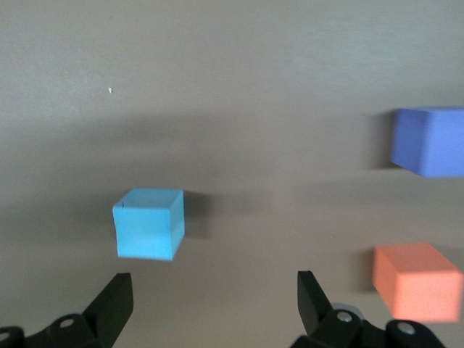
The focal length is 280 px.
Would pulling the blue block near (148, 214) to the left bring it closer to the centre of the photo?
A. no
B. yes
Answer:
A
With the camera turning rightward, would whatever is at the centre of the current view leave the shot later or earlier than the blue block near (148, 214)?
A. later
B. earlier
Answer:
A
